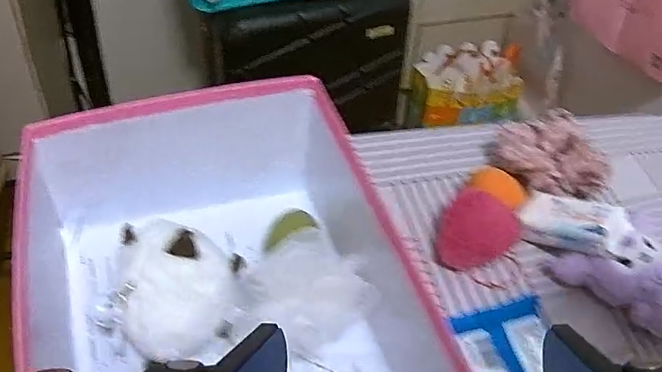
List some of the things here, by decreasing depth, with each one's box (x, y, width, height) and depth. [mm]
pink scrunchie: [489, 110, 121, 88], 484 mm
orange ball: [468, 167, 60, 45], 453 mm
pink plush strawberry: [434, 188, 87, 83], 417 mm
white plush toy: [119, 219, 125, 143], 313 mm

